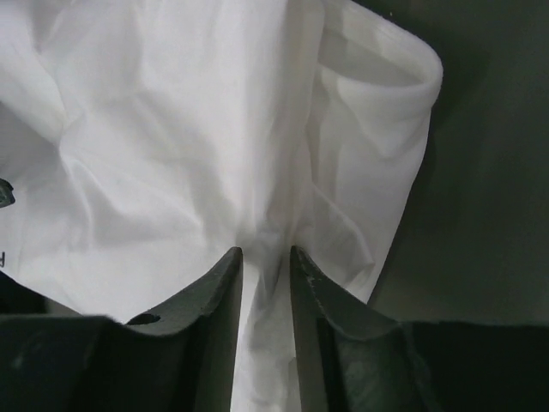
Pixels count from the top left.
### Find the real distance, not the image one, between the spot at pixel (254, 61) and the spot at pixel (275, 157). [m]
About 0.033 m apart.

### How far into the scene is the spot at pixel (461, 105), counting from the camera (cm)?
11.3 cm from the camera.

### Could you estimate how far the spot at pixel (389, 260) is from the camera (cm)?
About 14.2 cm.

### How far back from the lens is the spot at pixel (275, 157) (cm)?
12.3 cm, roughly.

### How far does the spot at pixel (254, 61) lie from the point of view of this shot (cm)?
Estimated at 11.2 cm.

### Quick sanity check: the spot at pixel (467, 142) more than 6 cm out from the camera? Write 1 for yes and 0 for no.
1

